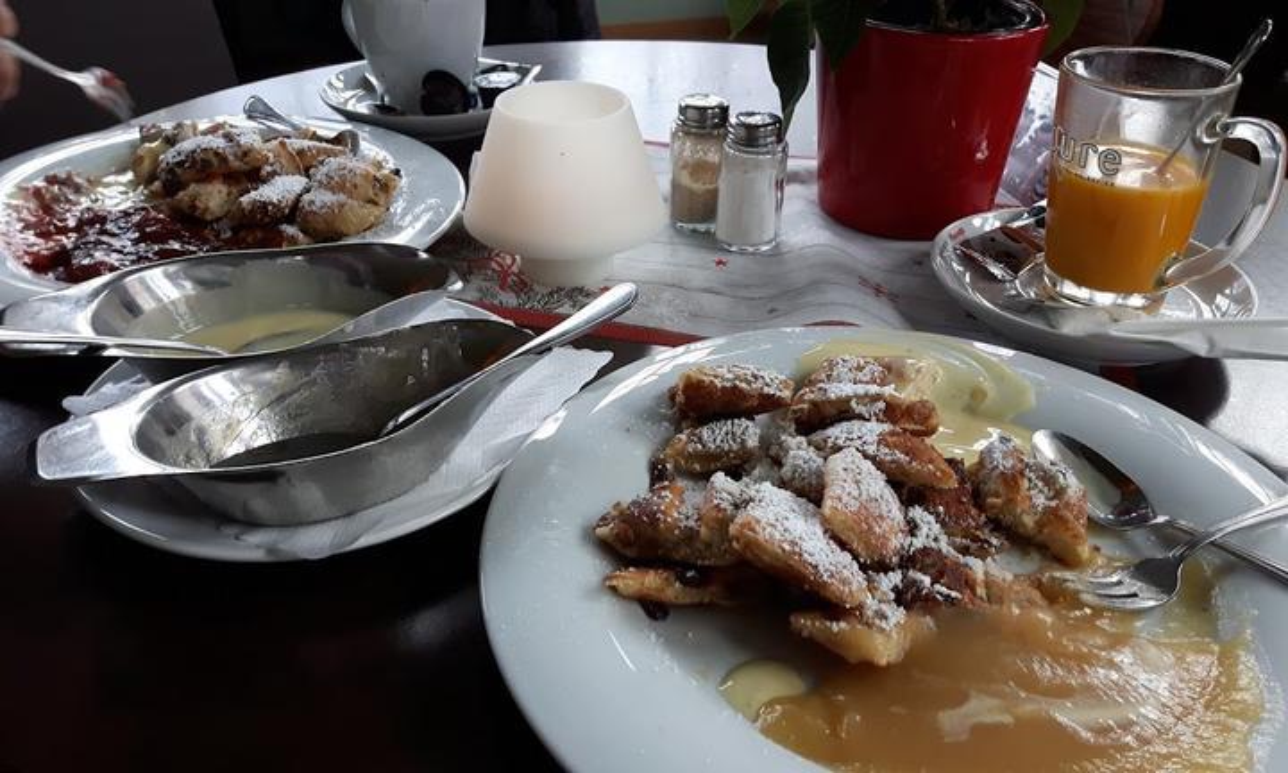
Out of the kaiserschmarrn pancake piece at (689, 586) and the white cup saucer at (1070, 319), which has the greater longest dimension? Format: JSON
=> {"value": "white cup saucer"}
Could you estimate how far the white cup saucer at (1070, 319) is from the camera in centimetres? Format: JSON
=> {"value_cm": 60.7}
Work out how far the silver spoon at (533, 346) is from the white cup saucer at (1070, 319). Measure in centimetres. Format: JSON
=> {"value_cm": 24.0}
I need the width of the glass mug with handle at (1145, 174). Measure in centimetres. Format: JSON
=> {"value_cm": 10.3}
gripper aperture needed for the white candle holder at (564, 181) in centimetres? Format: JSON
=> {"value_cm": 9.5}
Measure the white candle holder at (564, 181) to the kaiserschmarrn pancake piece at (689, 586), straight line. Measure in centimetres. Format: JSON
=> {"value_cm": 24.7}
